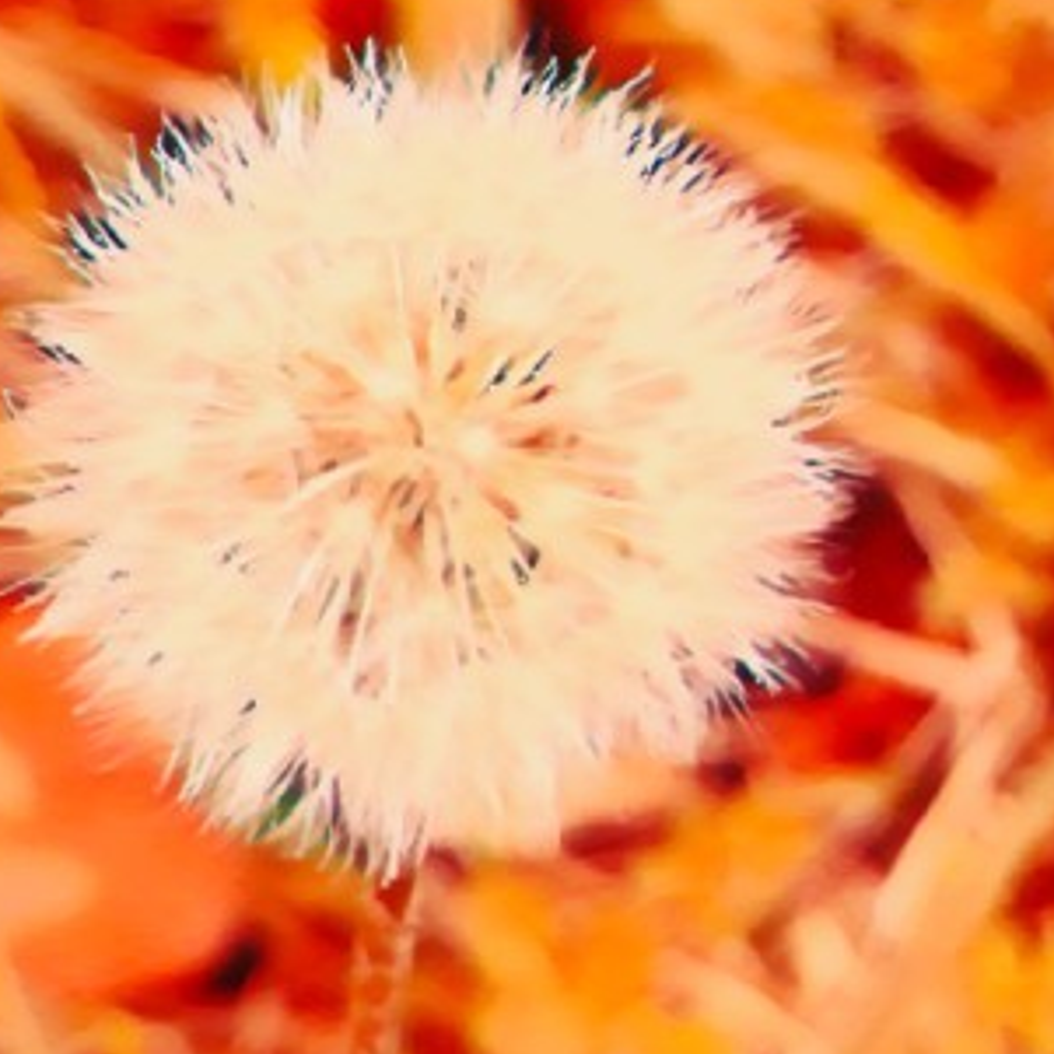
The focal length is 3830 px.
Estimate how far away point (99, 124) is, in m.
0.26
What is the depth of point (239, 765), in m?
0.20
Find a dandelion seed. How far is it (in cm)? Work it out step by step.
Pixel: (428, 449)
Edge pixels: (92, 653), (786, 239)
Size in pixels = sqrt((786 - 92)^2 + (653 - 239)^2) = 808 px
Real size: about 4.3 cm
Depth = focal length * real size / size in pixels = 3830 * 4.3 / 808 = 20.4 cm
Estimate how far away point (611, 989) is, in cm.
24.0
